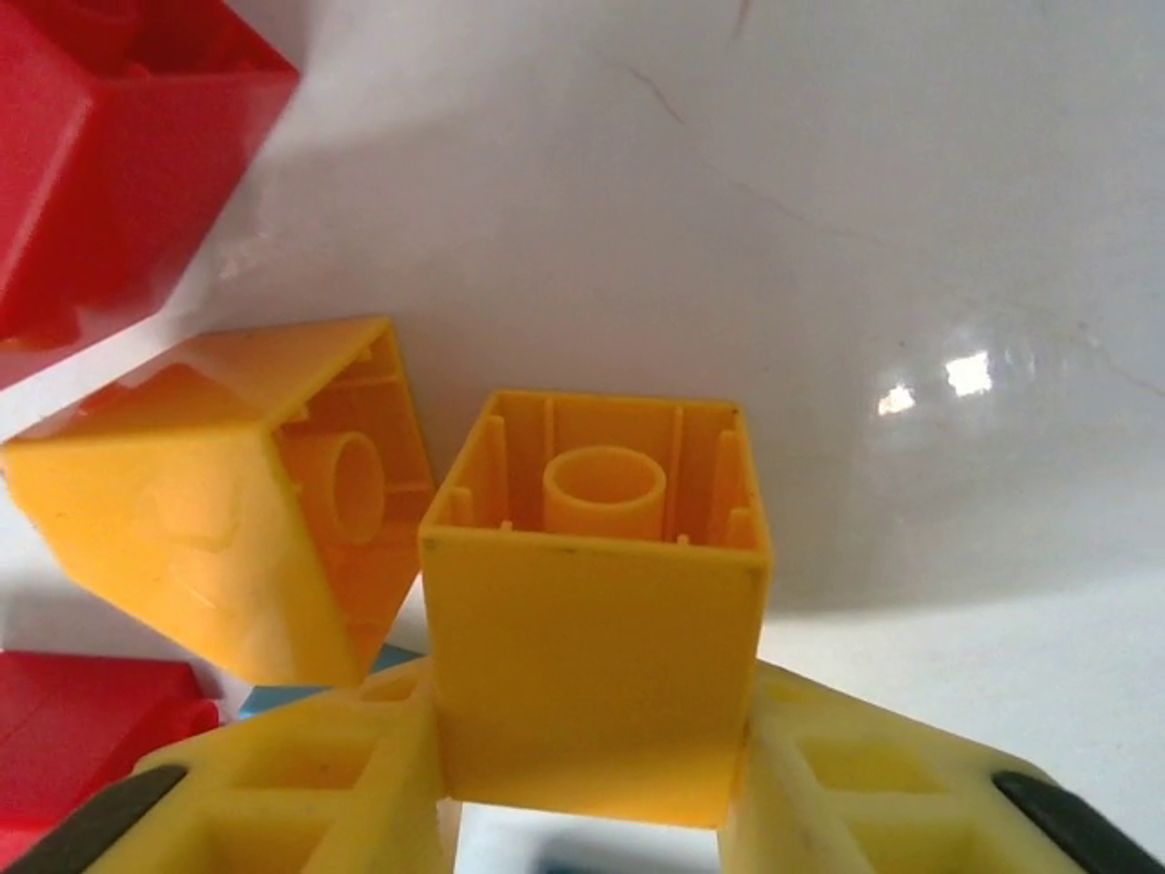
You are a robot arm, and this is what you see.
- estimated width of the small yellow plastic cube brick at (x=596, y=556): 0.03 meters.
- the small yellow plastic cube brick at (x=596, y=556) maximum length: 0.05 meters.
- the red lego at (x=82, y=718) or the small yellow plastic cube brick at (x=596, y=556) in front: The small yellow plastic cube brick.
